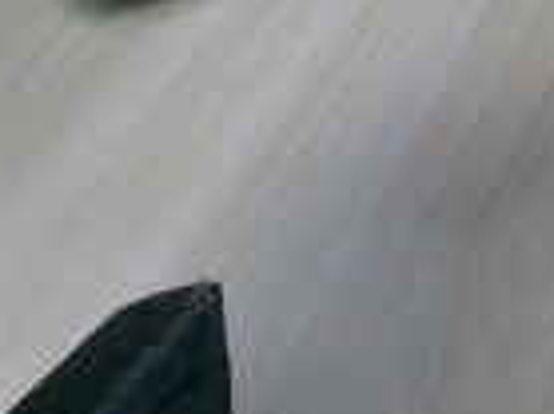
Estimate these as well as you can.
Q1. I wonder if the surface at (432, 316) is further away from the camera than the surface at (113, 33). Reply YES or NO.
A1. NO

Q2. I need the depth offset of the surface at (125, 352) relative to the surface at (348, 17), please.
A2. -0.125 m

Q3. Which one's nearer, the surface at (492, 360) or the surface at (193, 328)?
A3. the surface at (193, 328)

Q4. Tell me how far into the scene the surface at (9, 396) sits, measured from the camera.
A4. 0.163 m

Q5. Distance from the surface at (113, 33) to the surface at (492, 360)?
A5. 0.123 m

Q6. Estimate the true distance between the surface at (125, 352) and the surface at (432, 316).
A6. 0.084 m

